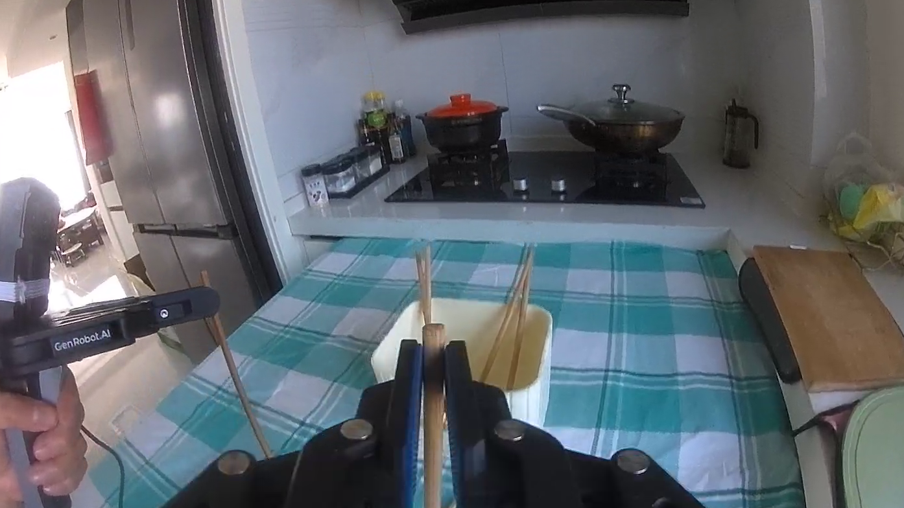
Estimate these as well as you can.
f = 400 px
The red-lidded pot near [463, 125] is approximately 0.204 meters in width.
The fridge near [171, 178] and the red-lidded pot near [463, 125] are 0.922 meters apart.
